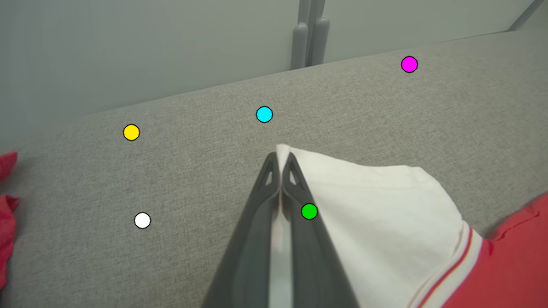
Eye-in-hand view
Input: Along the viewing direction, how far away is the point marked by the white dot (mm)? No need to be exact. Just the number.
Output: 149
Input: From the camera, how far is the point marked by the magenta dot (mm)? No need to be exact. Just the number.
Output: 230
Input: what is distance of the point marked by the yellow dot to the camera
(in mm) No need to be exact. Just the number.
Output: 191
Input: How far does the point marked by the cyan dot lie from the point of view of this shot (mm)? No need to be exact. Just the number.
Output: 198
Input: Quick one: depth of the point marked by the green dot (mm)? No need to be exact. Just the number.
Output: 74
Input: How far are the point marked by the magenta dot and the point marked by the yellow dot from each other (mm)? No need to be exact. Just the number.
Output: 298
